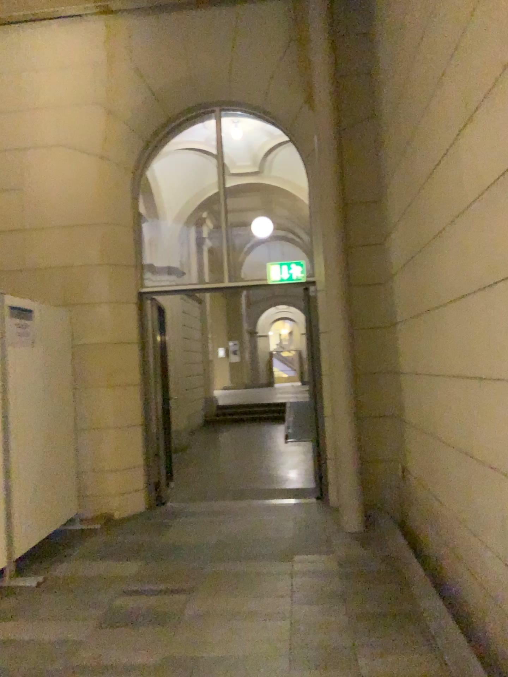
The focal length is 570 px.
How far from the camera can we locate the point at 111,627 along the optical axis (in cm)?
300

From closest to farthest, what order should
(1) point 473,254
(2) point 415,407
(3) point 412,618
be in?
(1) point 473,254, (3) point 412,618, (2) point 415,407

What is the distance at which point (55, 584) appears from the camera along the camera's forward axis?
3645mm

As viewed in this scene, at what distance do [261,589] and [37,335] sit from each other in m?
2.48

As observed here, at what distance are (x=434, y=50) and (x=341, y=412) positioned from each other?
8.79ft

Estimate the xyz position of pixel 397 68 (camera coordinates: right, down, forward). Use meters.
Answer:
(0.97, -1.77, 3.81)

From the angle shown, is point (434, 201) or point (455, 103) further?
point (434, 201)

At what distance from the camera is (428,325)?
3338mm

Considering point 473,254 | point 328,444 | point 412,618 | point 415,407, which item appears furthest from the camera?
point 328,444

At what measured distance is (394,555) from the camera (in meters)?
3.88

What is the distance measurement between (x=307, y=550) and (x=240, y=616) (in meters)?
1.13

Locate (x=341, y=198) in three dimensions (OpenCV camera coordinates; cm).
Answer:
(74, -111, 474)

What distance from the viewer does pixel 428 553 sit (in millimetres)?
3617

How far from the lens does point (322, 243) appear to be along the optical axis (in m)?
4.63

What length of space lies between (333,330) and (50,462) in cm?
254

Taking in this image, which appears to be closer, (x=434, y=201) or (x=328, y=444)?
(x=434, y=201)

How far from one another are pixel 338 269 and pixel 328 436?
1366 millimetres

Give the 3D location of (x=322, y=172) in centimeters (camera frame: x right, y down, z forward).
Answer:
(58, -132, 468)

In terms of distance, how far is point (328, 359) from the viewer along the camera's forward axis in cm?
457

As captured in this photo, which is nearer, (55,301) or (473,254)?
(473,254)

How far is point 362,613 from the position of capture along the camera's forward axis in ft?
9.92

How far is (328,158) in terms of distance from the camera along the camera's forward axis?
4715 mm

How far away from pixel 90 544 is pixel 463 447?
3.09 metres
